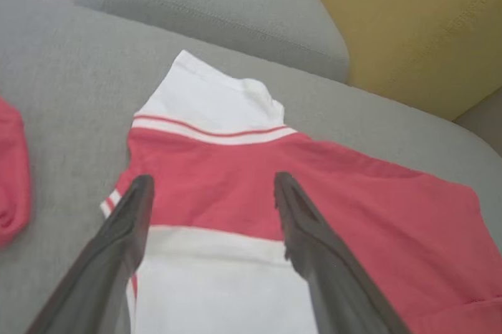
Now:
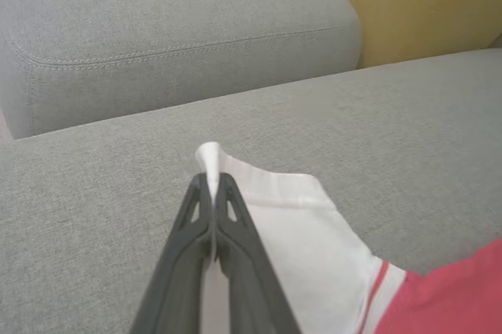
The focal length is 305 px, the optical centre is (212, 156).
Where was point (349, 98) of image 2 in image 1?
[315, 77]
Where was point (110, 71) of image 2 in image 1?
[164, 9]
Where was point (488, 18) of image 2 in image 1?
[444, 96]
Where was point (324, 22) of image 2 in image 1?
[322, 48]
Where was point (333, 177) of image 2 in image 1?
[284, 97]
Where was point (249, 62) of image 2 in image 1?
[259, 49]
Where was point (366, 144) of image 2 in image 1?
[312, 96]
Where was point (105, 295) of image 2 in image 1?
[136, 73]
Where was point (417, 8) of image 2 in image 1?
[392, 65]
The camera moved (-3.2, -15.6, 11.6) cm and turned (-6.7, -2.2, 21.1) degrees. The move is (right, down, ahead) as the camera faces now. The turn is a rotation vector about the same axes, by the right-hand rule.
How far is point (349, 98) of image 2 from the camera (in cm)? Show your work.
Match in image 1: (315, 77)
Lens distortion: small
Corrected for the turn = (315, 77) rotated by (6.7, 2.2, -21.1) degrees = (289, 1)
Disparity in y = 1 - 98 = -97 px
Pixels from centre = 1 - 156 = -155 px
Depth = (focal length × move down - pixels from centre × move ahead) / disparity = (305 × (-15.6) - (-155) × 11.6) / (-97) = (-4758 - (-1798)) / (-97) = -2960 / (-97) = 30.5 cm
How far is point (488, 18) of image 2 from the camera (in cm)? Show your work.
Match in image 1: (444, 96)
Lens distortion: too large to triangulate
Estimated depth ≈ 51.9 cm
